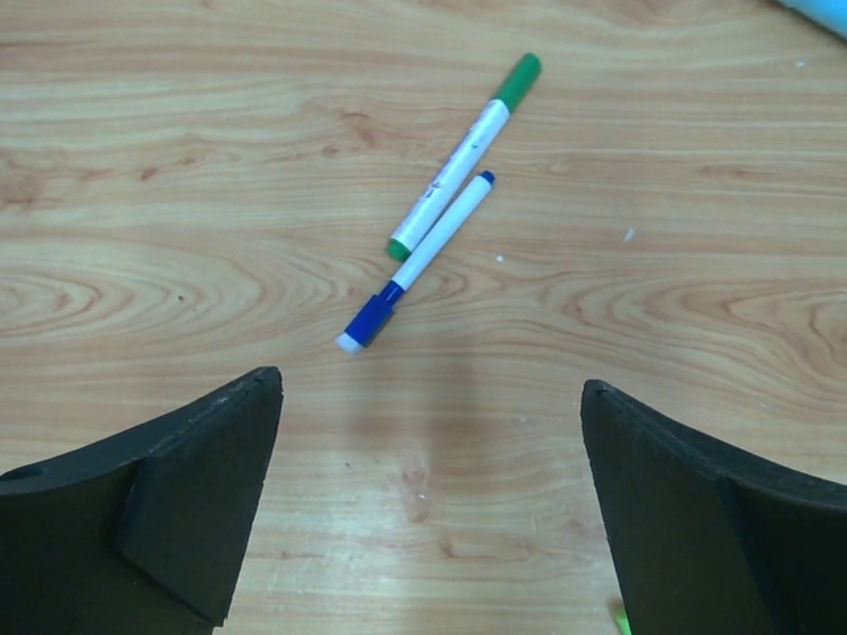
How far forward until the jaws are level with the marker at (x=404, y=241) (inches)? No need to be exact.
4

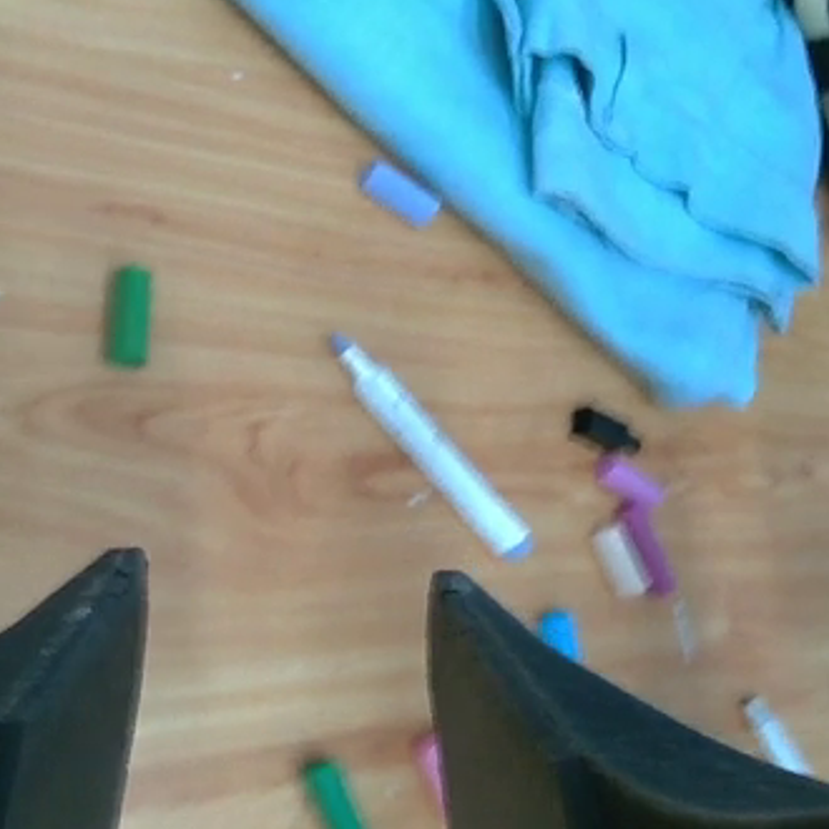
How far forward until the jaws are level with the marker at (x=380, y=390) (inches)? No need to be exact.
6

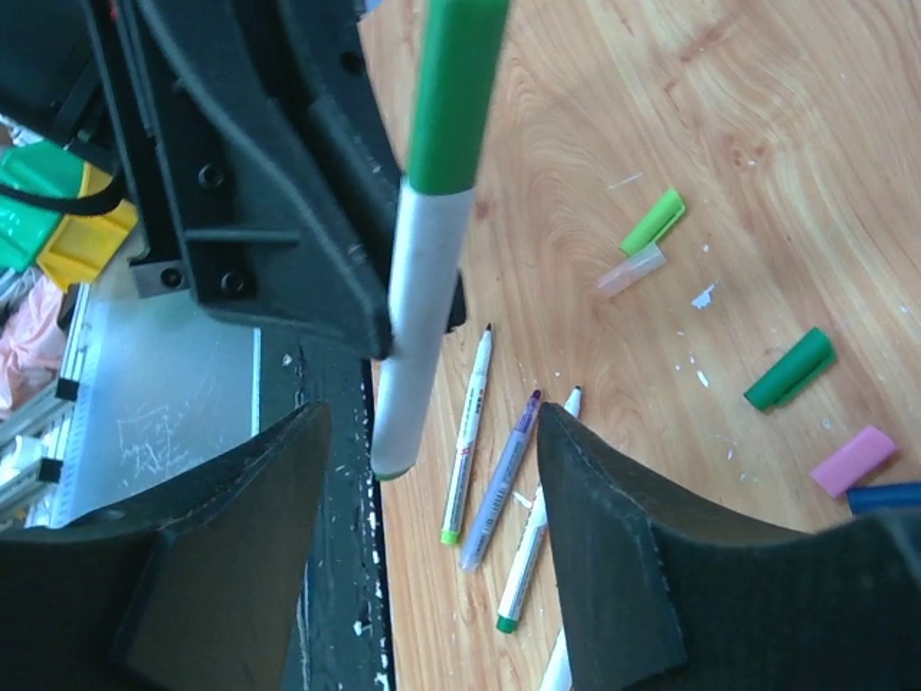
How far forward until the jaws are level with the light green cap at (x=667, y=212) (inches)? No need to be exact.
7

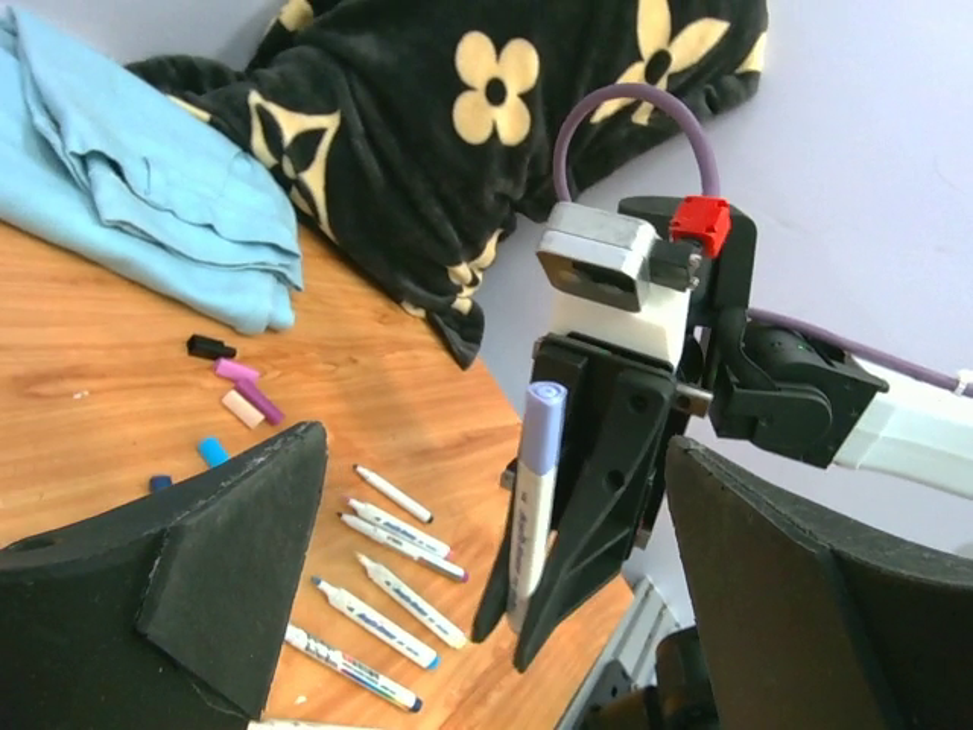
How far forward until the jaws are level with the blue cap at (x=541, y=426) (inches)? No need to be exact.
1

